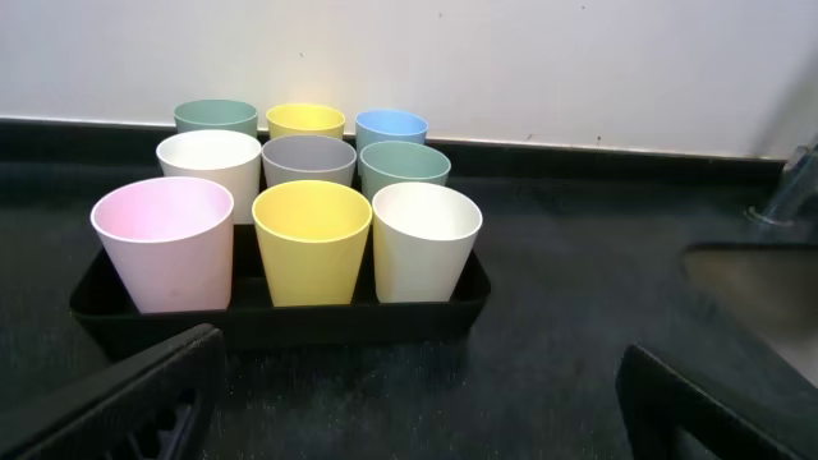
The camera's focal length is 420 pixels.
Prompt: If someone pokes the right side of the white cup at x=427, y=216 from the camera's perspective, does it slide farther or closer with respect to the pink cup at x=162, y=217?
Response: Closer.

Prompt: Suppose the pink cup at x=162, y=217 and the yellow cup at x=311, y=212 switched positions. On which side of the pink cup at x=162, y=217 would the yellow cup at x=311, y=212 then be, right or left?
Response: Left.

